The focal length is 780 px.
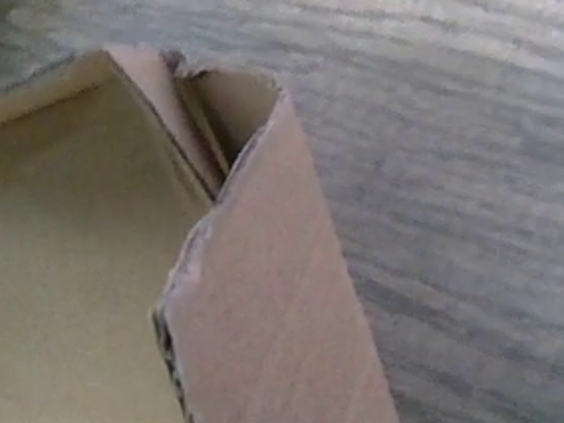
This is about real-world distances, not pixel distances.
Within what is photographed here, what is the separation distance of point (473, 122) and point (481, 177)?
0.060 feet

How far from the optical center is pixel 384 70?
23.2 centimetres

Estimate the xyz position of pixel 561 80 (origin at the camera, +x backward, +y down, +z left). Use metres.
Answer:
(-0.214, -0.036, -0.076)

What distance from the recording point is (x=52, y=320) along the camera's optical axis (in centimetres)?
16.1

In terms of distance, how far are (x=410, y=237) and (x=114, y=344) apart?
0.265ft

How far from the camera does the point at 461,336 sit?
0.183 m

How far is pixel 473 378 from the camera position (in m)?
0.177

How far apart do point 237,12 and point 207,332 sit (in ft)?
0.658

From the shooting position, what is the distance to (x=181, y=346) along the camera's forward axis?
7.2cm

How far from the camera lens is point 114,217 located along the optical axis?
150 mm

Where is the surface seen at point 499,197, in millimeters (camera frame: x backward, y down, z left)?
(-200, -3, -56)

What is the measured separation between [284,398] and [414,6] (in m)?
0.179

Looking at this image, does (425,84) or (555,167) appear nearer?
(555,167)

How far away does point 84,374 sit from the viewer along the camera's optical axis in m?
0.166

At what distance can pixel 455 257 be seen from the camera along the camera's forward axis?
194 mm

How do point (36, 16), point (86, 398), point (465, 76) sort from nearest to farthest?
point (86, 398) < point (465, 76) < point (36, 16)

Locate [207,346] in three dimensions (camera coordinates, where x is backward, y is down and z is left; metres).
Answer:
(-0.076, 0.013, 0.007)

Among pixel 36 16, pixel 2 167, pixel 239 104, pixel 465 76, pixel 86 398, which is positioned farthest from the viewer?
pixel 36 16

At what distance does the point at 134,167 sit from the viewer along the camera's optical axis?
0.145m

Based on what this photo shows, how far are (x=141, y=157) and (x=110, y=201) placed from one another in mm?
12

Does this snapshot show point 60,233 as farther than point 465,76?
No

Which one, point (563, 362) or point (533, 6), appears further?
point (533, 6)

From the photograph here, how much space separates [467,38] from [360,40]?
3.2cm
